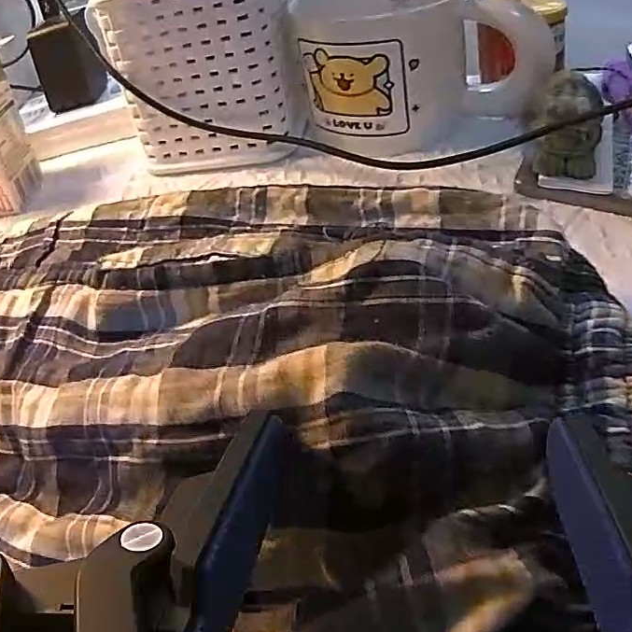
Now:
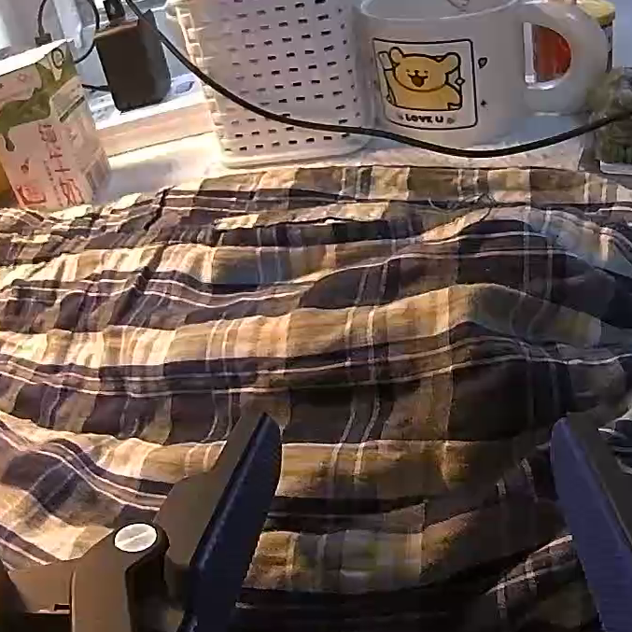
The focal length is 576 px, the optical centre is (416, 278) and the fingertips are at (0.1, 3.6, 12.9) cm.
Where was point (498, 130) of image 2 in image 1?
[430, 137]
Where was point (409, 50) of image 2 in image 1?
[334, 52]
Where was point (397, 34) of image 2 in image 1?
[322, 34]
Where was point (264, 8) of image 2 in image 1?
[182, 9]
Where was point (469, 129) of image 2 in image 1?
[400, 136]
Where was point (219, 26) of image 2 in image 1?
[137, 29]
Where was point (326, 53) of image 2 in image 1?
[247, 56]
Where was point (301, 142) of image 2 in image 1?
[224, 149]
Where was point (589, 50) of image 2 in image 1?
[533, 51]
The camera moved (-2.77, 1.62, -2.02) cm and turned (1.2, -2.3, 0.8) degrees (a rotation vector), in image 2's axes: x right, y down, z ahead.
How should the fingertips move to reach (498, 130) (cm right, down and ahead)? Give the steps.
Same point in image 1: (430, 137)
Lens distortion: small
With the camera's turn undone = (430, 137) rotated by (-1.2, 2.3, -0.8) degrees = (451, 149)
Shift in x = 451 − 498 = -47 px
Pixels from centre = 451 − 416 = 35 px
Depth = (focal length × move right − pixels from centre × move ahead) / shift = (576 × (-2.77) − 35 × (-2.02)) / (-47) = (-1595.52 − (-70.7)) / (-47) = -1524.82 / (-47) = 32.4 cm
Right of the camera ≈ 4.8 cm
Down from the camera ≈ -8.6 cm
From the fingertips = (right, down, depth) − fingertips = (4.8, -8.6, 32.4) − (0.1, 3.6, 12.9) = (4.7, -12.2, 19.5) cm
If I closed now, would that point be between the fingertips? no
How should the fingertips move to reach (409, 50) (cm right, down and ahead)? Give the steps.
Same point in image 1: (334, 52)
Lens distortion: too large to triangulate
Depth ≈ 29.5 cm
Right of the camera ≈ -0.4 cm
Down from the camera ≈ -12.3 cm
From the fingertips = (right, down, depth) − fingertips = (-0.4, -12.3, 29.5) − (0.1, 3.6, 12.9) = (-0.5, -15.9, 16.6) cm
If I closed now, would that point be between the fingertips? no
